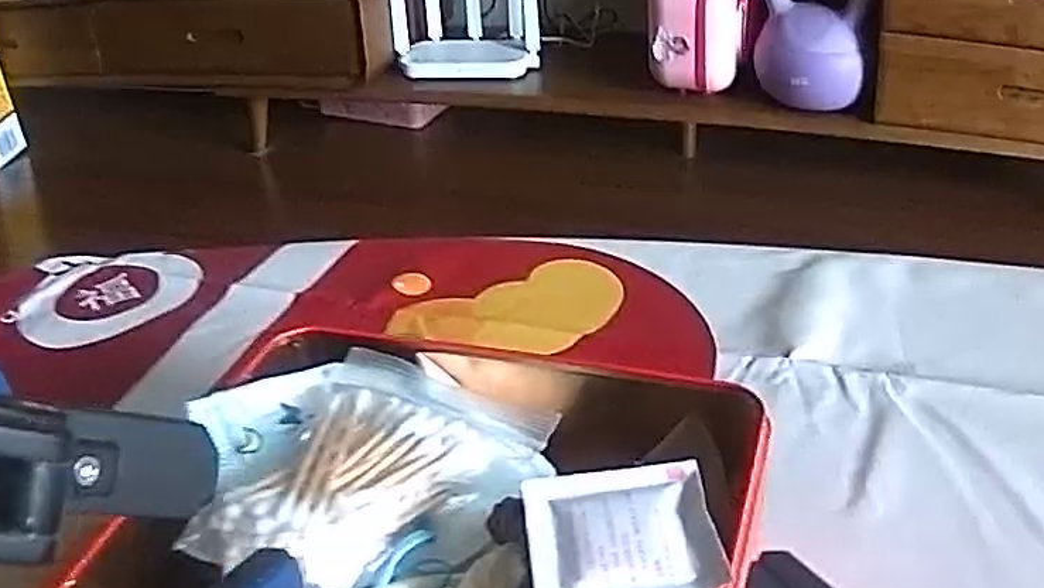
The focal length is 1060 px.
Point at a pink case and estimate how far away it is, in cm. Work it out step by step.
Pixel: (697, 26)
Opposite edges: (649, 16), (747, 23)
Apparent span = √((747 - 649)² + (23 - 16)²) = 98 px
Physical span ≈ 15.2 cm
Depth = focal length · physical span / apparent span = 1060 · 15.2 / 98 = 164.4 cm
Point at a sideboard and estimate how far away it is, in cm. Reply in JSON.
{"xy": [1040, 40], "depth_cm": 134.9}
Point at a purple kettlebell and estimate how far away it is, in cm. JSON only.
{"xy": [814, 23], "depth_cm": 148.2}
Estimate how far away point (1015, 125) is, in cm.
143.0
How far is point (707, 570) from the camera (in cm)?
25.4
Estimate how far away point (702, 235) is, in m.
1.567
